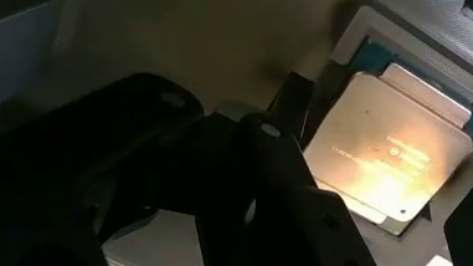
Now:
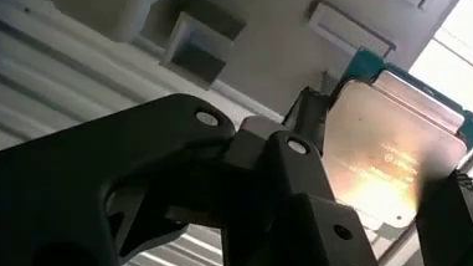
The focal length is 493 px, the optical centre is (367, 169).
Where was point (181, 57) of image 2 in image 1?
hidden
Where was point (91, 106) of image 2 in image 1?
out of view
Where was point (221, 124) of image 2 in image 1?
on the gripper
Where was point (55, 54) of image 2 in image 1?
out of view
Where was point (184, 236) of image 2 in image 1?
out of view
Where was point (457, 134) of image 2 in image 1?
moved
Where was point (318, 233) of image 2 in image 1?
on the gripper
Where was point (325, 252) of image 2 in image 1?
on the gripper
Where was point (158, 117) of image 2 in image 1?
on the gripper
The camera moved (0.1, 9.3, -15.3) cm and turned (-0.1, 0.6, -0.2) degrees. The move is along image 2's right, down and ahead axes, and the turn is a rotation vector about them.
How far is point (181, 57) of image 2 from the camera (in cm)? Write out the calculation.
Same point in image 1: hidden, so can't triangulate
Depth by eye ≈ 30.6 cm
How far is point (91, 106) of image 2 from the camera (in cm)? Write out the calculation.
Same point in image 1: out of view, so can't triangulate
Depth by eye ≈ 35.9 cm
